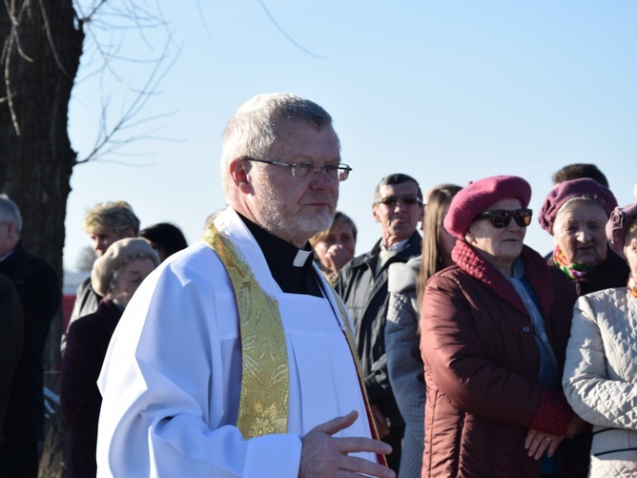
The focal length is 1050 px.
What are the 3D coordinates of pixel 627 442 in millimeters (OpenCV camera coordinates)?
(1282, 841, 4345)

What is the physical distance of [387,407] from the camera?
6.00 metres

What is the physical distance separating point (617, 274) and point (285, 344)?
2.76m

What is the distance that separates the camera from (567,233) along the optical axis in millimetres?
5291

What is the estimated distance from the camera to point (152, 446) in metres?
2.64

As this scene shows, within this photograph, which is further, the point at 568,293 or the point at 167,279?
the point at 568,293

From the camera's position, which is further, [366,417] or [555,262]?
[555,262]

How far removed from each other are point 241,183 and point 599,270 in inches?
104

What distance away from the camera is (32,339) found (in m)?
6.75

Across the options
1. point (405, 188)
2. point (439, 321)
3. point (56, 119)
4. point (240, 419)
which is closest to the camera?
point (240, 419)

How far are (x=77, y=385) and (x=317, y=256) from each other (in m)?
3.33

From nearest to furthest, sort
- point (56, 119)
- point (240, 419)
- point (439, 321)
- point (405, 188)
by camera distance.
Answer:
point (240, 419) → point (439, 321) → point (405, 188) → point (56, 119)

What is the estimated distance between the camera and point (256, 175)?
318 centimetres

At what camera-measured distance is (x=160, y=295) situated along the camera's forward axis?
2859 millimetres

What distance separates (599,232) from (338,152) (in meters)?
2.48

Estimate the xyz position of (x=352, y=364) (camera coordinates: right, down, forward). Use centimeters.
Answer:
(11, 39, 328)

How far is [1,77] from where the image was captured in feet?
30.0

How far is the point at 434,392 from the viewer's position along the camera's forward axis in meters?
4.74

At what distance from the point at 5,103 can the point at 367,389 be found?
478 centimetres

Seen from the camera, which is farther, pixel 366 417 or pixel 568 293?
pixel 568 293

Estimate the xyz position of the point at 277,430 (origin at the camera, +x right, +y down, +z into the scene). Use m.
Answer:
(-0.11, 0.53, 2.92)

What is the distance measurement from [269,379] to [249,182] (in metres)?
0.63

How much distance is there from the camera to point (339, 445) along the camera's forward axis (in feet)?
8.80
